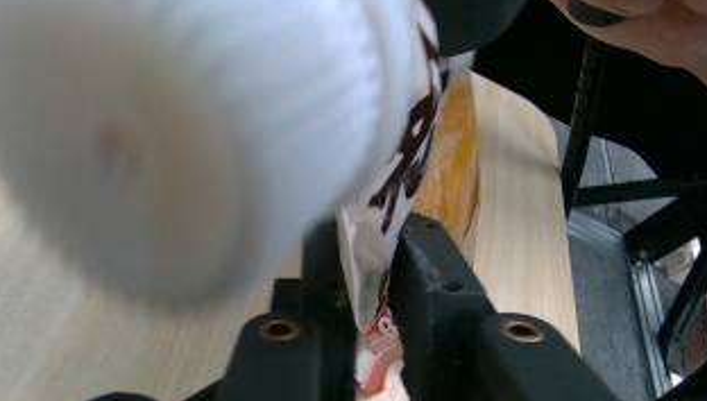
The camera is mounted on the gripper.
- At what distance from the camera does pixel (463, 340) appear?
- 3.1 in
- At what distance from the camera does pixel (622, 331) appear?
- 48.3 in
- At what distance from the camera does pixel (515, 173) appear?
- 10.6 in
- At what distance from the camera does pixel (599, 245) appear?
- 54.6 in
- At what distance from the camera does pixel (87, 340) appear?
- 5.3 in
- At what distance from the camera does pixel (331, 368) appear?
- 3.0 in
